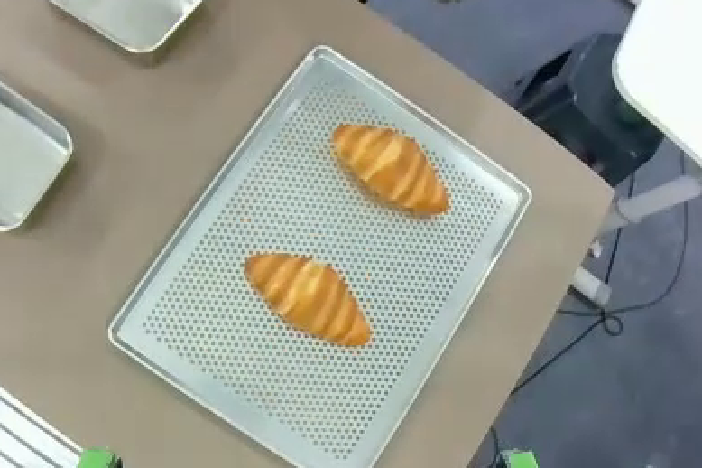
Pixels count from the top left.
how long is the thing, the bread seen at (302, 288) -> 13.0 centimeters, roughly.
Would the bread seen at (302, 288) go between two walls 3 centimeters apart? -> no
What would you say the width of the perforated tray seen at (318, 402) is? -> That'd be about 30.9 centimeters.
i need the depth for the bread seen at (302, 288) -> I'd estimate 64.3 centimeters.
